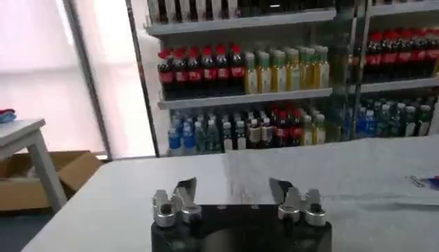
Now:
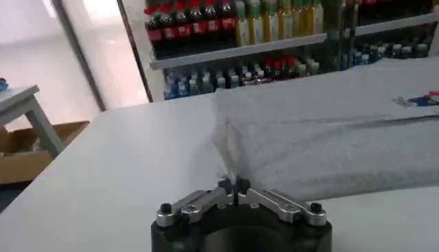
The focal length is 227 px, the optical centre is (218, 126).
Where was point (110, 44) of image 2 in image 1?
[122, 81]
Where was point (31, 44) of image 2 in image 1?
[46, 73]
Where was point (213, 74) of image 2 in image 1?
[219, 118]
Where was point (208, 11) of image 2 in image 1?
[219, 59]
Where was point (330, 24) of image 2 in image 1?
[336, 79]
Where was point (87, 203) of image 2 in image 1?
out of view
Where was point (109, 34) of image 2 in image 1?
[122, 70]
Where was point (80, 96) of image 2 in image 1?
[85, 125]
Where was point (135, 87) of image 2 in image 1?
[140, 122]
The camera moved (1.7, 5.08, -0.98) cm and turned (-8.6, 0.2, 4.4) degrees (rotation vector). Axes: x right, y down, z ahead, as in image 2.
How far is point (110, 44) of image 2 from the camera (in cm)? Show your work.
In image 1: (122, 81)
Lens distortion: small
Without the rotation = (122, 81) rotated by (8.6, -0.2, -4.4) degrees = (113, 52)
Parallax in y = 52 − 44 = 8 px, too small to triangulate
Depth by eye ≈ 167.0 cm
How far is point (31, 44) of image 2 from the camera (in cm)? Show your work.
In image 1: (46, 73)
Lens distortion: small
Without the rotation = (46, 73) rotated by (8.6, -0.2, -4.4) degrees = (32, 50)
Parallax in y = 50 − 44 = 6 px, too small to triangulate
Depth by eye ≈ 163.1 cm
